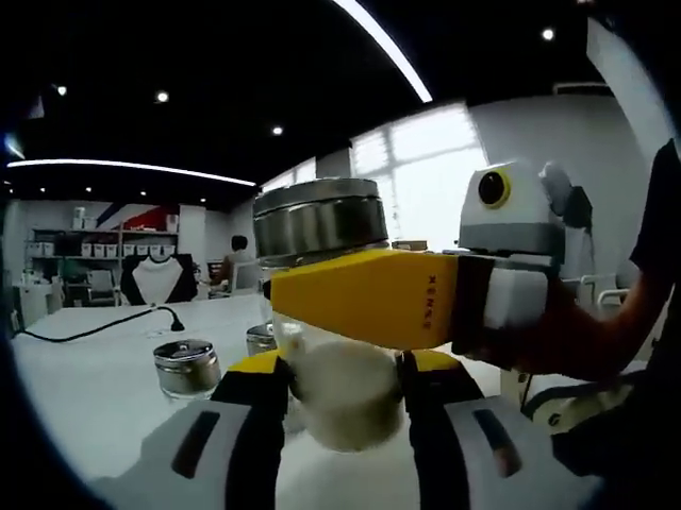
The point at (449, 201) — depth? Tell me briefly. The camera is 2.16 meters from the point at (449, 201).
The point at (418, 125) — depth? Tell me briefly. The camera is 2.33 meters from the point at (418, 125).
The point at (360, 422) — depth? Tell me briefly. The camera is 0.08 meters from the point at (360, 422).
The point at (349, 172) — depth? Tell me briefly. The camera is 2.88 meters from the point at (349, 172).
